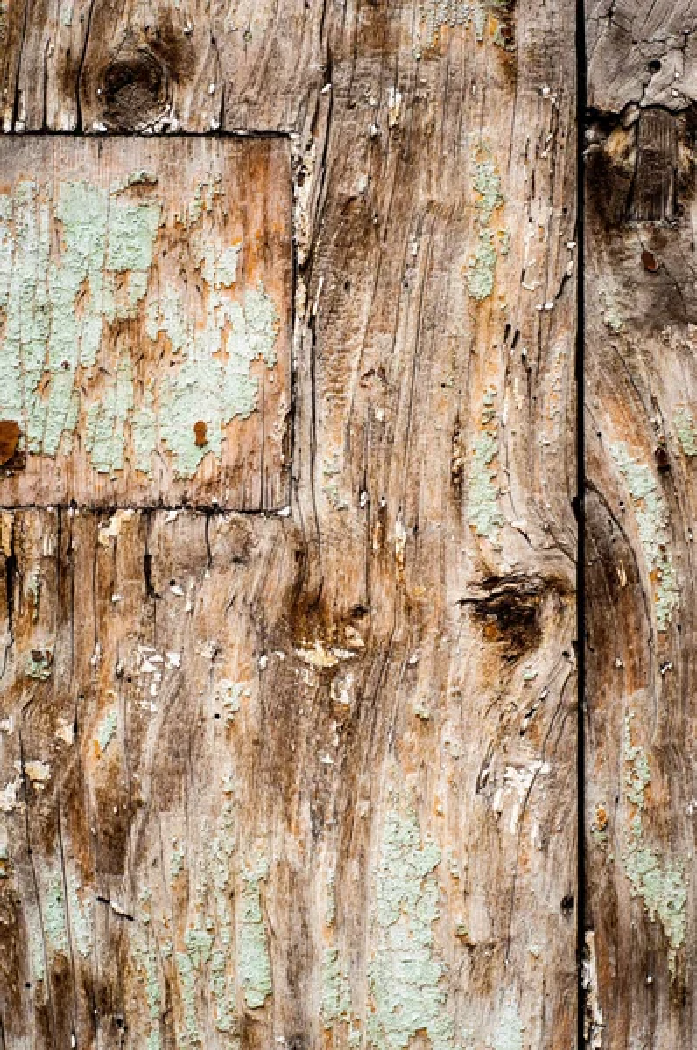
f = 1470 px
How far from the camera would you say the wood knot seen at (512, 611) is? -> Judging by eye, the wood knot seen at (512, 611) is 0.454 meters from the camera.
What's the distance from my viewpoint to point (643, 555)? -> The image puts point (643, 555) at a depth of 0.456 meters.
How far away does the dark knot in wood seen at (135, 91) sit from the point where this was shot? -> Seen from the camera, the dark knot in wood seen at (135, 91) lies at a depth of 0.455 meters.
